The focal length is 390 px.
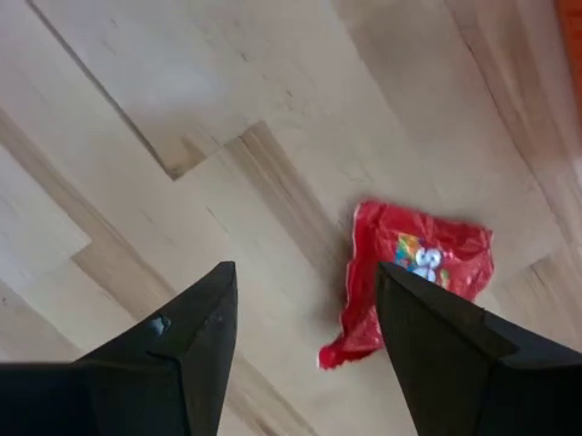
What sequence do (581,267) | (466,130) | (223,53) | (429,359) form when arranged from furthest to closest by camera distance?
(581,267) > (466,130) > (223,53) > (429,359)

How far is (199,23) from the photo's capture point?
0.141m

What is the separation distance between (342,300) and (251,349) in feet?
0.164

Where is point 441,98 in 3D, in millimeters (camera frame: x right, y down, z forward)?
(60, -48, 159)

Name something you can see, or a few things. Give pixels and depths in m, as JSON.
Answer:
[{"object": "red candy packet", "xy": [458, 252], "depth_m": 0.173}]

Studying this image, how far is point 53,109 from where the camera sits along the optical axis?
0.476ft

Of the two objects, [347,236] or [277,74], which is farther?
[347,236]

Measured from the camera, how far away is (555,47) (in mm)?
157

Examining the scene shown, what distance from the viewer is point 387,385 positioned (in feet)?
0.681

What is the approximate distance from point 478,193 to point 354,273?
6.5cm

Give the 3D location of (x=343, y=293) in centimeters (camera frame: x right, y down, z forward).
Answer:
(2.4, 3.5, 18.5)

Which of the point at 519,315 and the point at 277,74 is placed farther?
the point at 519,315

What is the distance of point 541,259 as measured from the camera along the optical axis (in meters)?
0.191

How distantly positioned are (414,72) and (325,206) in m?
0.064

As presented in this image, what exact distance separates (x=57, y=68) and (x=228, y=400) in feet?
0.553

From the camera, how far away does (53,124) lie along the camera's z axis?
0.147 metres

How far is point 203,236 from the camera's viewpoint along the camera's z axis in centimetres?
16.9

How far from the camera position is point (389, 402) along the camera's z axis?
21.2 centimetres
